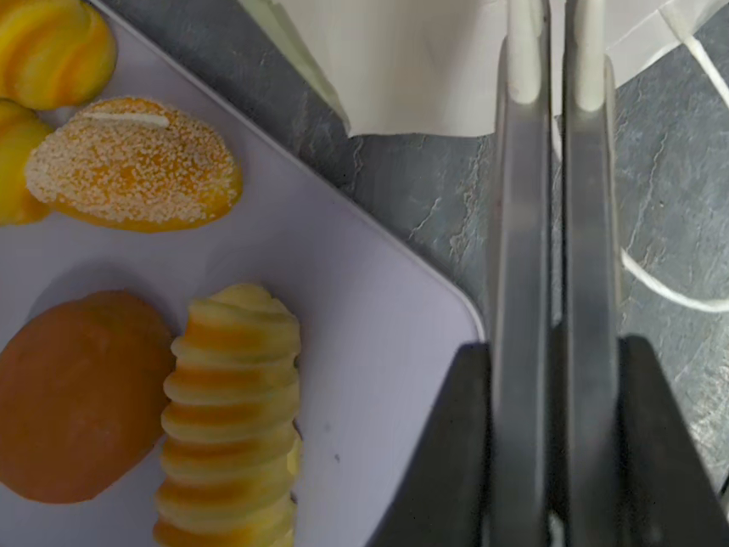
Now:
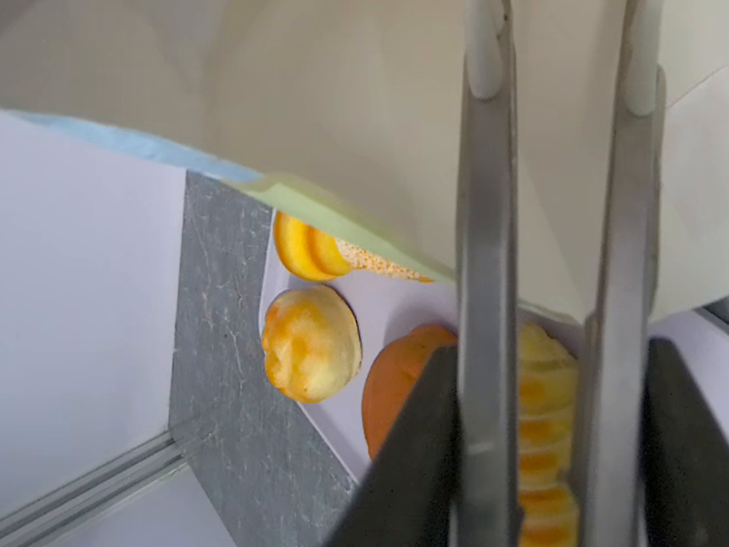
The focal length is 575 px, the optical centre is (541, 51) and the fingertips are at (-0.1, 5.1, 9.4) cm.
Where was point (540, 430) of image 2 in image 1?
[255, 380]
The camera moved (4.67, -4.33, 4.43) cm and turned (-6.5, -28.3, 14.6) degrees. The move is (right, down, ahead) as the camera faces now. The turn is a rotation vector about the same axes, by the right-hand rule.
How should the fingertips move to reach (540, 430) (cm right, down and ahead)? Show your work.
Match in image 1: (255, 380)
Lens distortion: small
With the camera's turn undone = (255, 380) rotated by (6.5, 28.3, -14.6) degrees = (634, 297)
Disparity in y = 297 - 430 = -133 px
Pixels from centre = 297 - 51 = 246 px
Depth = (focal length · move down - pixels from centre · move ahead) / disparity = (575 · (-4.33) - 246 · 4.43) / (-133) = (-2489.75 - 1089.78) / (-133) = -3579.53 / (-133) = 26.9 cm
Right of the camera ≈ -0.1 cm
Down from the camera ≈ 16.6 cm
Offset = (right, down, depth) - fingertips = (-0.1, 16.6, 26.9) - (-0.1, 5.1, 9.4) = (0.0, 11.5, 17.5) cm
Between the fingers? no
